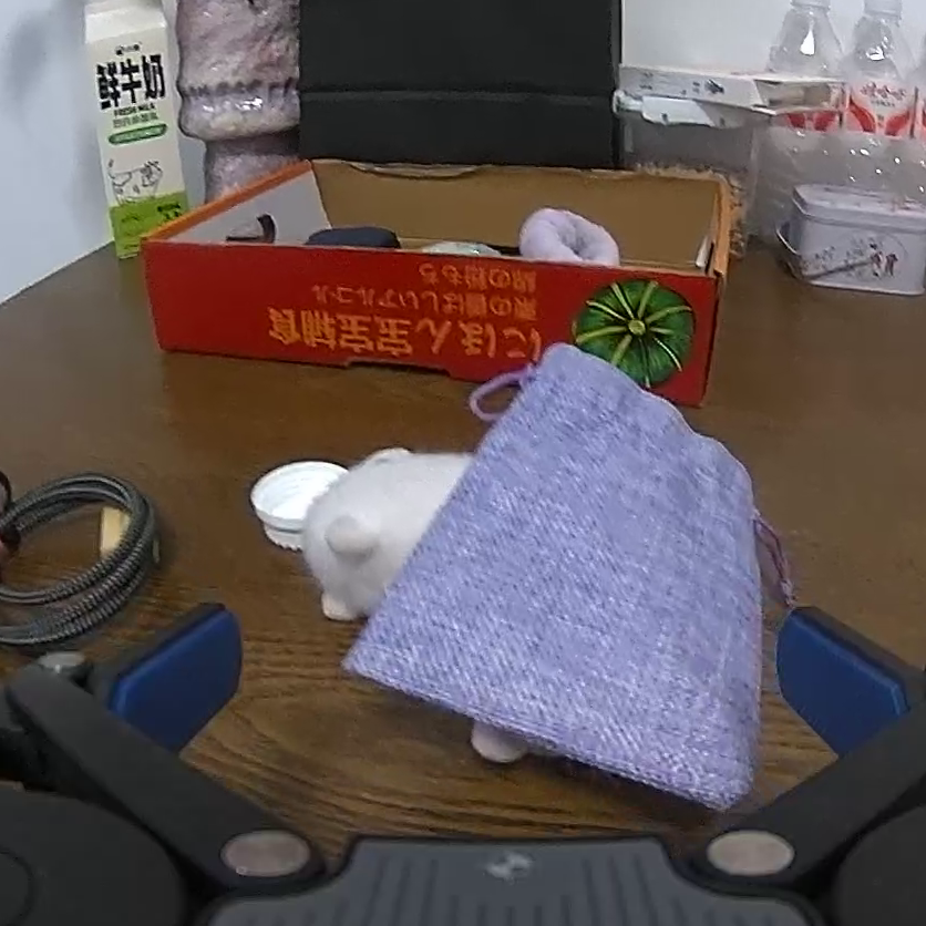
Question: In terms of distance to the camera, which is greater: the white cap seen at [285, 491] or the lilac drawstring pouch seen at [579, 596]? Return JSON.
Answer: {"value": "white cap"}

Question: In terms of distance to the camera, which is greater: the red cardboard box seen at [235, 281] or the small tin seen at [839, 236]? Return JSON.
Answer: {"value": "small tin"}

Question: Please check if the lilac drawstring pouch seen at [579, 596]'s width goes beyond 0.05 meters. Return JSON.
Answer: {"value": true}

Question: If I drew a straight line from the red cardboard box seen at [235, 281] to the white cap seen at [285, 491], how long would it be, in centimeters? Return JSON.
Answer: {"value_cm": 16.9}

